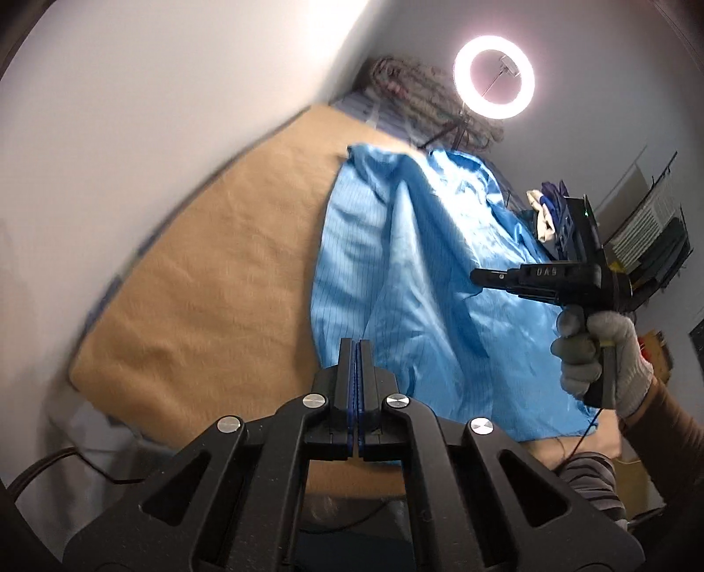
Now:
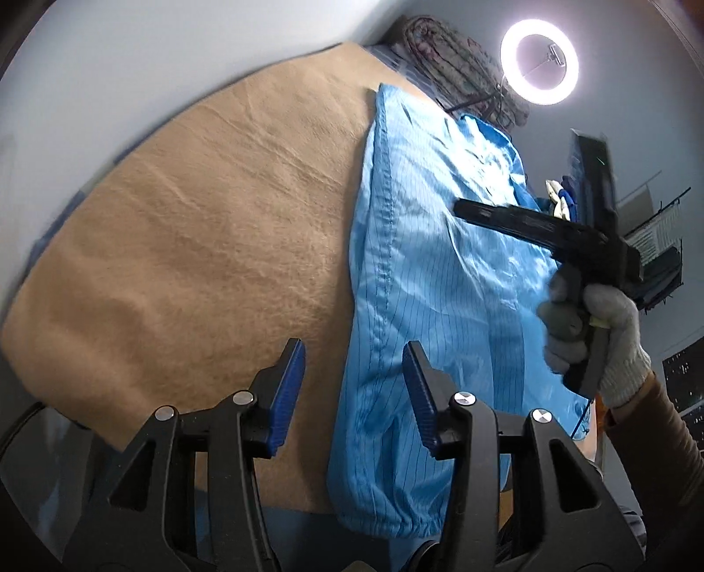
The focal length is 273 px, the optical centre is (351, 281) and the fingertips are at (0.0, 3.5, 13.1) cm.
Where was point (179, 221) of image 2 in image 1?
[189, 294]
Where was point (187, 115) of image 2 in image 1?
[183, 217]
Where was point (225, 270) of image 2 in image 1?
[222, 323]
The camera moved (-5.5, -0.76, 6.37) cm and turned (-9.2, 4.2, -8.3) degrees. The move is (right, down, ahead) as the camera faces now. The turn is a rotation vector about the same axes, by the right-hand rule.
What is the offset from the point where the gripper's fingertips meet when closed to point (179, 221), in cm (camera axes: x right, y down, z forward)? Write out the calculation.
In image 1: (189, 294)
Lens distortion: too large to triangulate
Estimated depth ~ 12.4 cm
Right of the camera ~ -9.4 cm
Down from the camera ~ -3.3 cm
Offset = (right, down, depth) - fingertips = (-9.4, -3.3, 12.4) - (0.0, 3.5, 13.1) = (-9.4, -6.8, -0.7) cm
Is that point where the fingertips would close? no
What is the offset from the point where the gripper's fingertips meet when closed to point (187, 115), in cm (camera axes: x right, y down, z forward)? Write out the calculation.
In image 1: (183, 217)
Lens distortion: too large to triangulate
Estimated depth ~ 14.7 cm
Right of the camera ~ -12.3 cm
Down from the camera ~ -12.4 cm
Offset = (right, down, depth) - fingertips = (-12.3, -12.4, 14.7) - (0.0, 3.5, 13.1) = (-12.3, -15.9, 1.6) cm
Is that point where the fingertips would close? no
